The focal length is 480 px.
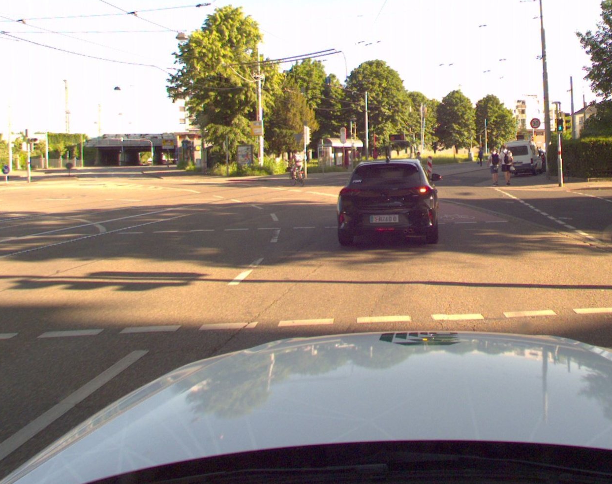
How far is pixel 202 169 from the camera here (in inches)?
2148

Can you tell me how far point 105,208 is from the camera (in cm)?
1726

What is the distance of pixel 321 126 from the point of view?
199 ft

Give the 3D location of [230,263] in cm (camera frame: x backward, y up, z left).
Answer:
(-736, -26, 100)

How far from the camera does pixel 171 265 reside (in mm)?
7412

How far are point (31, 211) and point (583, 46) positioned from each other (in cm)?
2619

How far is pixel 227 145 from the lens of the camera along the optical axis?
42.1m

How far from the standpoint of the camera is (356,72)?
56696mm

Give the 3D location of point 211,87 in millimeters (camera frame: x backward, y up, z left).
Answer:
(-44315, 13762, 8377)

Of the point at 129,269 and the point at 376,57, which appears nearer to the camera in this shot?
the point at 129,269

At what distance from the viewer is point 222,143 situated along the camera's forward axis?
46.0 metres

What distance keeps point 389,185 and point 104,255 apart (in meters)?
4.57

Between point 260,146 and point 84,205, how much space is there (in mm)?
23844

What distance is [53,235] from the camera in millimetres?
11188

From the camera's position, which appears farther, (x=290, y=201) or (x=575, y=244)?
(x=290, y=201)

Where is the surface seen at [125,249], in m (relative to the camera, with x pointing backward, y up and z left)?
(-8.82, -0.05, 2.84)

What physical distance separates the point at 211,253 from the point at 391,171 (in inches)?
121

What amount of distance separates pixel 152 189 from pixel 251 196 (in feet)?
30.1

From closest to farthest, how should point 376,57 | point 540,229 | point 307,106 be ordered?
point 540,229
point 307,106
point 376,57

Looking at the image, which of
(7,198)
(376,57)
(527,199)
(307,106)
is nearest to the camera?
(527,199)

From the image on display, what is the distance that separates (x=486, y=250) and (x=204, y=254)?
4365 mm

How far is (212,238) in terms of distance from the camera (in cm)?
958

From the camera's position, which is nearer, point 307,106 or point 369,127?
point 307,106
